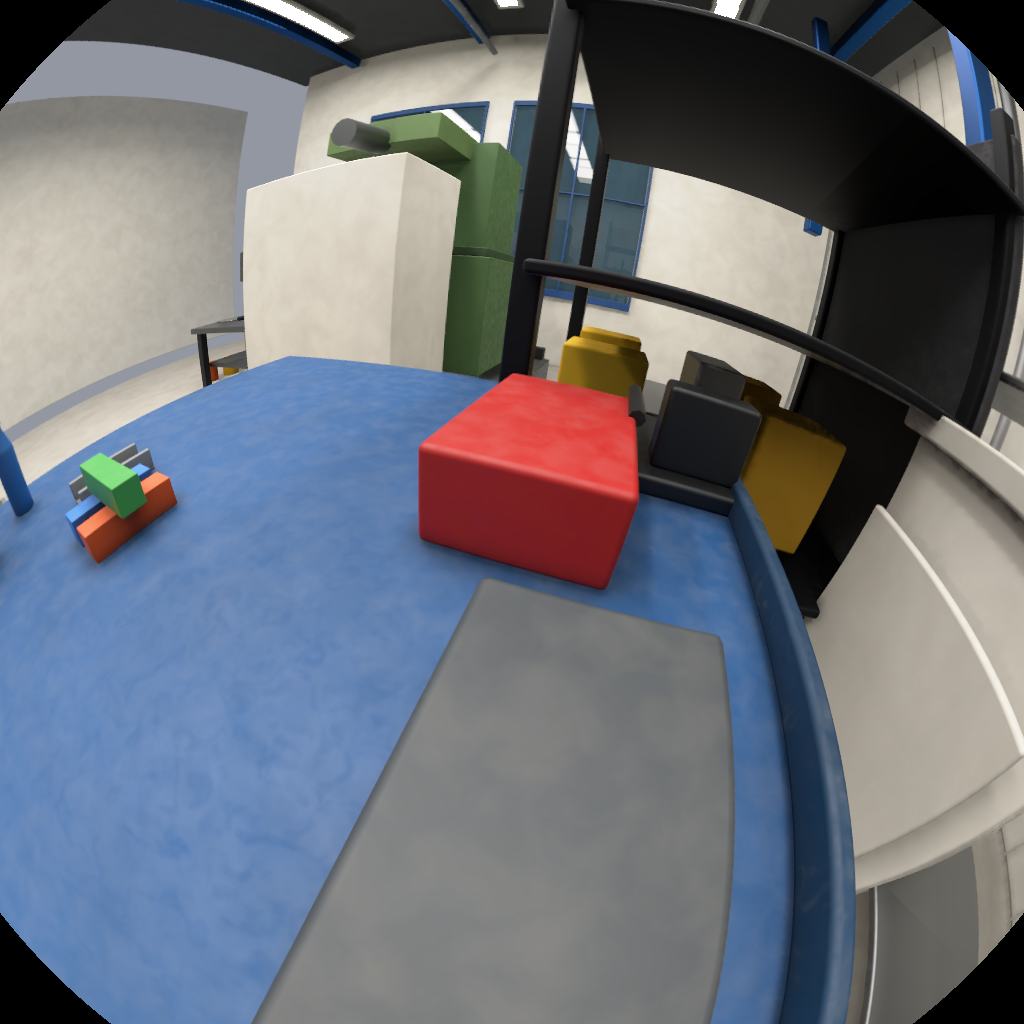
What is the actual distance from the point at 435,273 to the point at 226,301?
8.912 meters

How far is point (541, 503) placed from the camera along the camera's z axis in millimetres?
419

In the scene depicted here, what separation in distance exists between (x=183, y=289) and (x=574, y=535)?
10.488 m

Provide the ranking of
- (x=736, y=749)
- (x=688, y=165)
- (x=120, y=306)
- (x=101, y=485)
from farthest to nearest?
(x=120, y=306), (x=688, y=165), (x=101, y=485), (x=736, y=749)

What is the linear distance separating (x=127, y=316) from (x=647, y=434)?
9.809m

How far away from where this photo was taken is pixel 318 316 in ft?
7.055

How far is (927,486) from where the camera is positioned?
1.748 ft

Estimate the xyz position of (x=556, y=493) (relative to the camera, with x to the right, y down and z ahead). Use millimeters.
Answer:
(47, -19, 408)

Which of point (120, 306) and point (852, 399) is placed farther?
point (120, 306)

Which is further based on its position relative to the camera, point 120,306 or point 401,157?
point 120,306

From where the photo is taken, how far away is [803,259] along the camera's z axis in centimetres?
380.7

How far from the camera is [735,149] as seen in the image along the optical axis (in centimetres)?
74.0

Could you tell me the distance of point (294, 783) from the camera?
0.226 meters

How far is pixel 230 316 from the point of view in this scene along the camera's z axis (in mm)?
7346

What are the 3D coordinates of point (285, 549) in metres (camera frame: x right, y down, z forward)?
(-0.293, 0.049, 0.448)

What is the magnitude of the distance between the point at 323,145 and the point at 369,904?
896.1 centimetres

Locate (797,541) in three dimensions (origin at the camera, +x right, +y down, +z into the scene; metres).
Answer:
(0.802, 0.083, 0.897)

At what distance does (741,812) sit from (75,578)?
0.853 metres

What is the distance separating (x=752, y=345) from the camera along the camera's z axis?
15.722 ft

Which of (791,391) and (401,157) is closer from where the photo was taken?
(401,157)

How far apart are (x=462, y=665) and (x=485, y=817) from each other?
9.4cm

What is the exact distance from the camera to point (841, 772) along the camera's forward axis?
20.2 centimetres

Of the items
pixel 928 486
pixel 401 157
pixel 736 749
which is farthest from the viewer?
pixel 401 157
